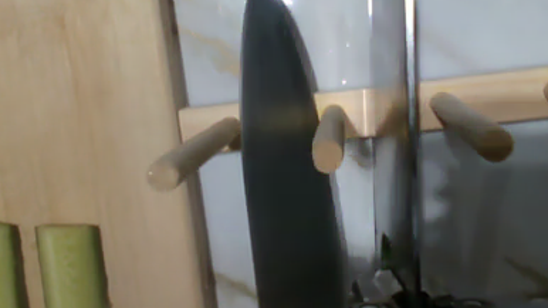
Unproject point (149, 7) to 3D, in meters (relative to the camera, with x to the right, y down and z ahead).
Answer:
(-0.049, -0.058, 0.254)

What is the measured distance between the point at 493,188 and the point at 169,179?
0.16 m

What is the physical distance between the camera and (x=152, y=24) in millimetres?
255

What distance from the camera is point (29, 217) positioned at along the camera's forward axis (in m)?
0.27

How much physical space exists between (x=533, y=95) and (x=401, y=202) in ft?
0.33

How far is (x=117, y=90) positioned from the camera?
0.857ft

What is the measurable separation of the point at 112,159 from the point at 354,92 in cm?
10.2

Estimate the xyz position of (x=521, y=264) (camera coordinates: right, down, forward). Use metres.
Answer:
(0.106, 0.047, 0.273)

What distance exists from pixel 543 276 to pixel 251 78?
0.15m

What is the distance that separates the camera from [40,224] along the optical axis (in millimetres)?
275

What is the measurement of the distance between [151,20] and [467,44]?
0.13 meters

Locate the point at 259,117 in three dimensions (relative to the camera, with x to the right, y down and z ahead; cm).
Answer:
(-0.5, -1.4, 23.6)

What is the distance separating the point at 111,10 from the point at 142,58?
22mm

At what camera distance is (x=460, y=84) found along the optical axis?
0.25 meters

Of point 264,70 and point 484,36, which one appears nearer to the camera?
point 264,70

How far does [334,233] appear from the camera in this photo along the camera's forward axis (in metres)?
0.26

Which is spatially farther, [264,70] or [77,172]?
[77,172]

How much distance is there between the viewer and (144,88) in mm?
260

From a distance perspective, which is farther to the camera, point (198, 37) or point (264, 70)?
point (198, 37)

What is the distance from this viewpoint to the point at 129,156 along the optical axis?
0.27 m

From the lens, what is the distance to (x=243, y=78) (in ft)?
0.77
